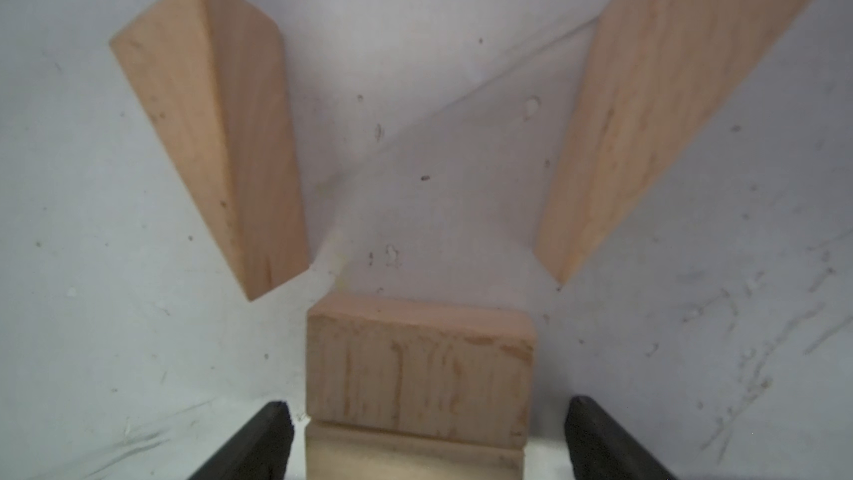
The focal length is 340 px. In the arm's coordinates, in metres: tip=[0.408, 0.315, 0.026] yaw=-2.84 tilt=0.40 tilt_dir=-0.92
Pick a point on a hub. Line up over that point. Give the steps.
Hub: pixel (418, 369)
Where the gripper would land: (427, 419)
Error right in the image: about -0.001 m
Error up in the image: about 0.017 m
Image right, in the arm's axes = (cos(yaw), sin(yaw)) = (cos(-2.84), sin(-2.84)) = (-0.955, -0.297)
Image up, in the arm's axes = (-sin(yaw), cos(yaw)) = (0.297, -0.955)
Move = error right * image right + error up * image up = -0.001 * (-0.955, -0.297) + 0.017 * (0.297, -0.955) = (0.006, -0.016) m
Target = tip + move = (0.408, 0.315) + (0.006, -0.016) = (0.414, 0.299) m
Length of the move = sqrt(0.006^2 + (-0.016)^2) = 0.017 m
Lined up to begin with (within 0.02 m)? 0.017 < 0.02, so yes
